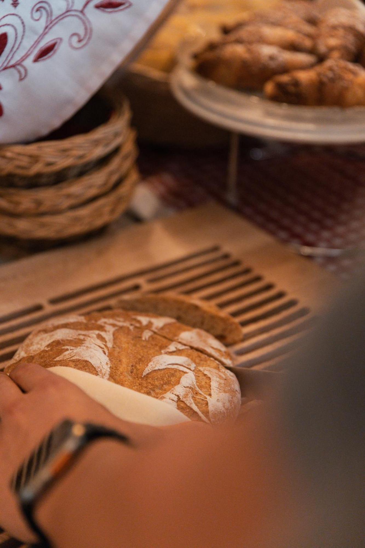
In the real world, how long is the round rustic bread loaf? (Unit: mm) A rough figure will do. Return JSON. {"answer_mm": 208}
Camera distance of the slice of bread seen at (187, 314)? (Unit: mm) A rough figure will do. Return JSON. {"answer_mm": 878}
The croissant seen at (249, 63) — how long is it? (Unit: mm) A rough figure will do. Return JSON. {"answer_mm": 159}
